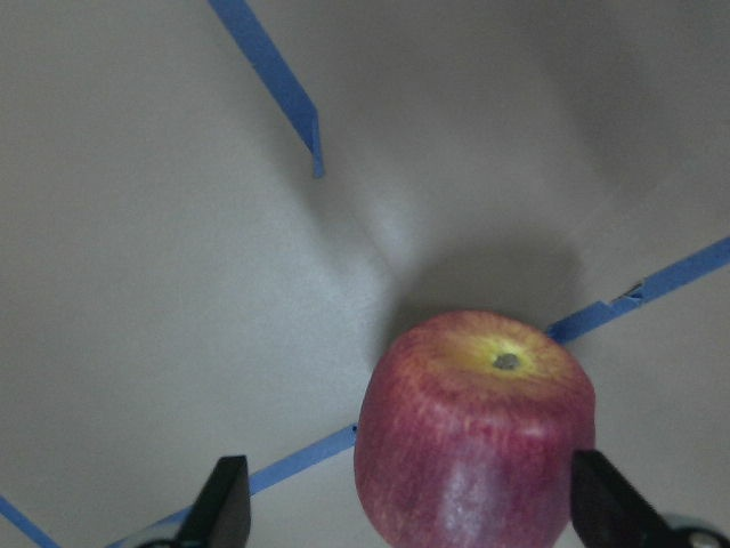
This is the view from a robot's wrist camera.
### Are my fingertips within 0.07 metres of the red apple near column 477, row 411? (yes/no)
yes

